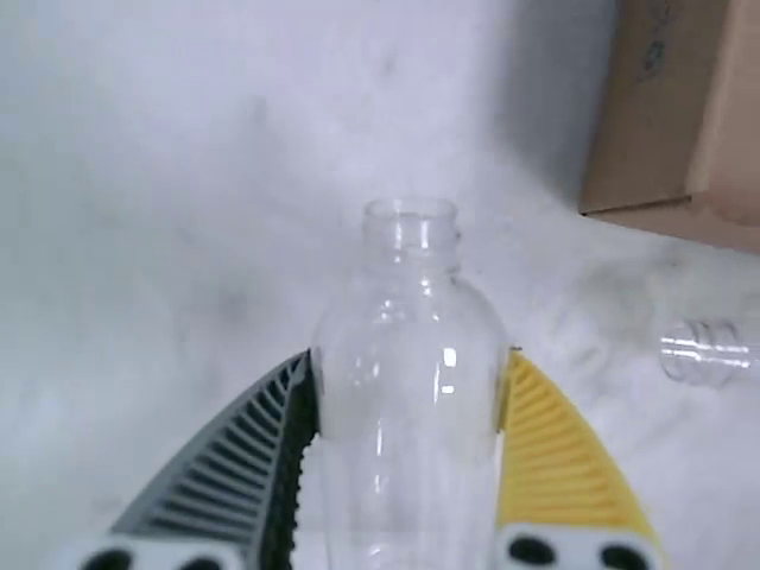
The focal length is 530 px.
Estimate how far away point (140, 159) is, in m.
0.158
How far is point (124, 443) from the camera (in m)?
0.162
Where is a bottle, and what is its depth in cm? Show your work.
Location: (410, 347)
Opposite edges: (318, 384), (498, 384)
Apparent span = 498 − 318 = 180 px
Real span ≈ 4.4 cm
Depth = focal length × real span ÷ apparent span = 530 × 4.4 ÷ 180 = 13.0 cm
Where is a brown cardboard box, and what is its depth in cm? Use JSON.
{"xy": [673, 165], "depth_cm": 11.2}
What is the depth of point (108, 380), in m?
0.161
